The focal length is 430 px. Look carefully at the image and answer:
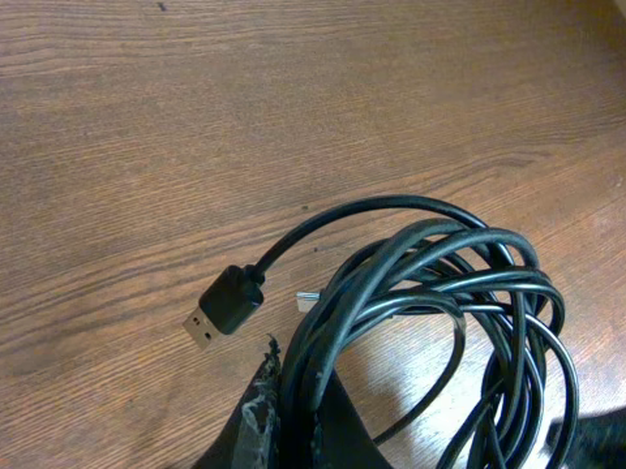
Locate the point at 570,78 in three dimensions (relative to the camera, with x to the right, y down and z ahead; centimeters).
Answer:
(32.4, -19.6, 53.4)

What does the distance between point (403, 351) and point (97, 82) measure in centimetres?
27.6

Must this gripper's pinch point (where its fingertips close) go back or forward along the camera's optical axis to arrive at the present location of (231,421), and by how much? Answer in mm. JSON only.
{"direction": "back", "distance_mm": 27}

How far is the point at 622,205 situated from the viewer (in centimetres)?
48.9

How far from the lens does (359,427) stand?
2.60 inches

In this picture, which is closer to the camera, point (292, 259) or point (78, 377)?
point (78, 377)

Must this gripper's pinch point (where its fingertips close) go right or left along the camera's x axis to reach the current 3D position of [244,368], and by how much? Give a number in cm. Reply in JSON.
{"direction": "left", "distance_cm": 3.8}

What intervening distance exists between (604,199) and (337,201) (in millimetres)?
346

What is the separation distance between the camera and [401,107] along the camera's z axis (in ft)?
1.26

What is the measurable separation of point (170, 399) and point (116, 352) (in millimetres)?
39

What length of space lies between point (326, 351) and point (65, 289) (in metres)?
0.20

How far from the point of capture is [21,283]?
21.8cm

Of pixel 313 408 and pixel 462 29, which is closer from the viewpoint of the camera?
pixel 313 408

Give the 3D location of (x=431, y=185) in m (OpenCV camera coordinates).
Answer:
(0.102, -0.042, 0.368)

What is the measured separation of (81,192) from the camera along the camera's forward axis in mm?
246

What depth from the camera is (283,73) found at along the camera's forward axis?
340mm

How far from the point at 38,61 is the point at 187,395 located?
0.22 metres

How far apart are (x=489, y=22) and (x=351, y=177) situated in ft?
1.03

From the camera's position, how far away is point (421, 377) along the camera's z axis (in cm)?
30.2

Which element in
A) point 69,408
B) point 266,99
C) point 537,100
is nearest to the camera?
point 69,408

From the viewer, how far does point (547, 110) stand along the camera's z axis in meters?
0.49

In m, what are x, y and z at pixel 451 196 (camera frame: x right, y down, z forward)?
(0.122, -0.034, 0.374)

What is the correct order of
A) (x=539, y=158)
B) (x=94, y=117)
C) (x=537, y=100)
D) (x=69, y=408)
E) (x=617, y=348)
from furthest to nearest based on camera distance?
1. (x=537, y=100)
2. (x=539, y=158)
3. (x=617, y=348)
4. (x=94, y=117)
5. (x=69, y=408)

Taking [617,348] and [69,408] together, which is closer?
[69,408]

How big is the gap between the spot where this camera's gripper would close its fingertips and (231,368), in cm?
16.7

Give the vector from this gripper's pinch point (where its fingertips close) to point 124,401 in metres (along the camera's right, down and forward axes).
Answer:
(-0.097, 0.055, 0.126)

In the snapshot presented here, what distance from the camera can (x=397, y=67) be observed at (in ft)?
1.31
